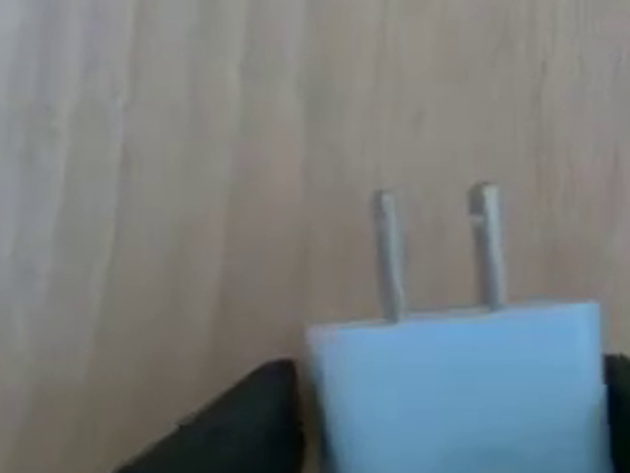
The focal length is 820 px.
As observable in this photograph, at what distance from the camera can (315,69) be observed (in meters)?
0.11

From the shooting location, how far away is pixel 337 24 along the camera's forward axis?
0.11 metres

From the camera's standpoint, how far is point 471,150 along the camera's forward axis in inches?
4.33

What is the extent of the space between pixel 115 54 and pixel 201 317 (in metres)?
0.04

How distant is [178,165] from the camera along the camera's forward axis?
10.6 cm

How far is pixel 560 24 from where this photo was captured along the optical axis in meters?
0.11

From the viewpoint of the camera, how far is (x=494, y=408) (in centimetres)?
8.6

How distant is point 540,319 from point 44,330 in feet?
0.20

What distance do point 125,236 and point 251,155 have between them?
1.9 centimetres

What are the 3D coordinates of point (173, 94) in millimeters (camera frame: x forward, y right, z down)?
(106, -18, -18)

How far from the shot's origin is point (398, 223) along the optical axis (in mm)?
107

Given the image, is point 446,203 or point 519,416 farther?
point 446,203

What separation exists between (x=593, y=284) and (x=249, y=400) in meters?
0.05

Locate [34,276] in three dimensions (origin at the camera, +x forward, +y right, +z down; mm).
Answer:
(103, -34, 5)

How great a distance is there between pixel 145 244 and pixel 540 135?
55 mm

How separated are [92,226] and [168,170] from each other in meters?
0.01

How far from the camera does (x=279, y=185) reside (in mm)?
107

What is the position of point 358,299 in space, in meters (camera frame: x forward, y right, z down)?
(0.107, 0.006, 0.008)

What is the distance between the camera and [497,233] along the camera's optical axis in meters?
0.11

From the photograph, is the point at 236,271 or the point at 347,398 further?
the point at 236,271

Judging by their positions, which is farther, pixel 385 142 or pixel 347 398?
pixel 385 142
